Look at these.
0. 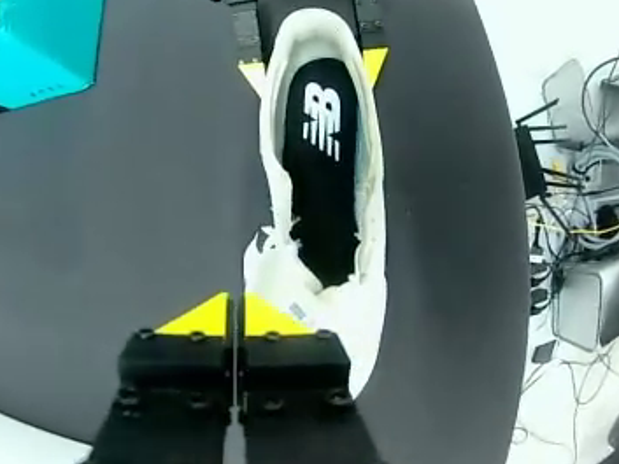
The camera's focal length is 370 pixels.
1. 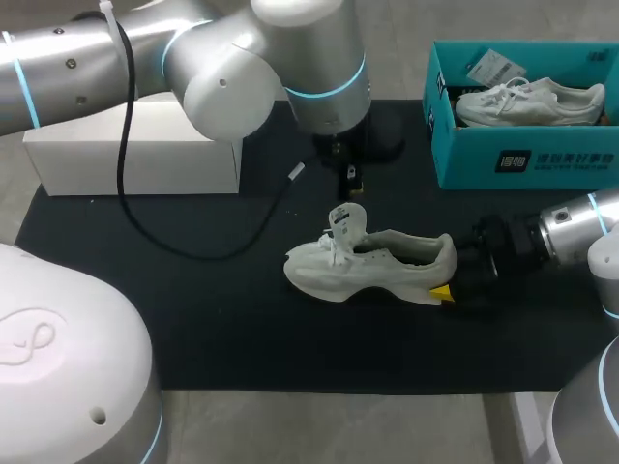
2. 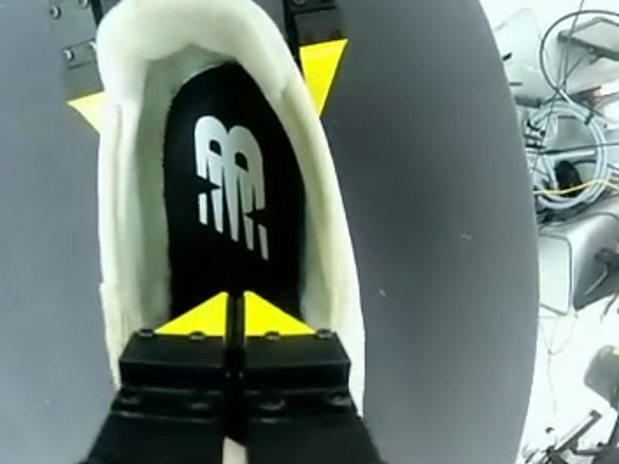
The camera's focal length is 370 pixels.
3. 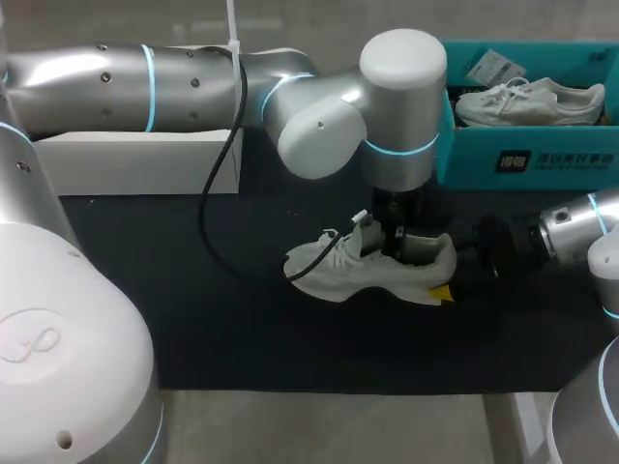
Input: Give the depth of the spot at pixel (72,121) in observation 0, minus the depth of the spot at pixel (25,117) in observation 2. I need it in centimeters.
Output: 15.7 cm
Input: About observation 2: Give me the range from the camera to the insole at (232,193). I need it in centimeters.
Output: 14.5 cm
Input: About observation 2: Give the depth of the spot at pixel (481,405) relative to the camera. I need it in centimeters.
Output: 23.2 cm
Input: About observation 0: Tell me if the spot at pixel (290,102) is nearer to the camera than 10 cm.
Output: no
